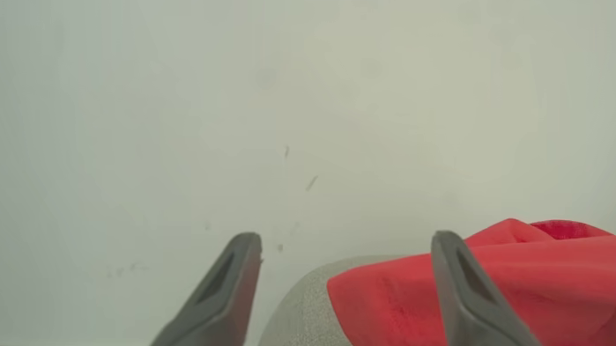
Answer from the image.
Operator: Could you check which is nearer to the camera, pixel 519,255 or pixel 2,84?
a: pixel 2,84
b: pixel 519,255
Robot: b
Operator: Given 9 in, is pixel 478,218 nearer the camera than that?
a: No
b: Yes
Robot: a
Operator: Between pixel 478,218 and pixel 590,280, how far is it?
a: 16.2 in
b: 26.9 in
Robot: a
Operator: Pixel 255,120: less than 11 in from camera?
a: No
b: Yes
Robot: a
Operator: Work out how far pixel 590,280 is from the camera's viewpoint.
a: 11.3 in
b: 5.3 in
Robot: b
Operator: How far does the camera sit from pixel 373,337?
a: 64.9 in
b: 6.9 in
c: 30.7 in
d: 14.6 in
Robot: b
